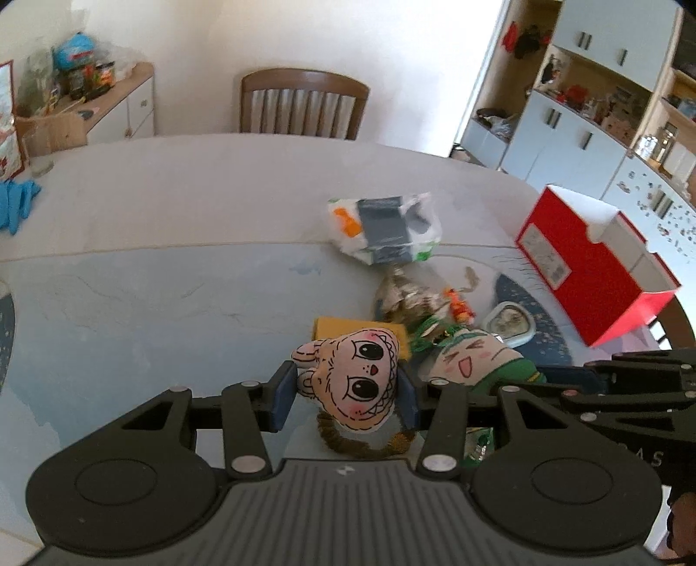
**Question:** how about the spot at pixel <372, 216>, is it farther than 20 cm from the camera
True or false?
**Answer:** true

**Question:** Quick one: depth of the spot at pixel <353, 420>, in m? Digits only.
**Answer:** 0.128

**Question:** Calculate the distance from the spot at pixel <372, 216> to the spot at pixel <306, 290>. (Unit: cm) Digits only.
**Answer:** 9.5

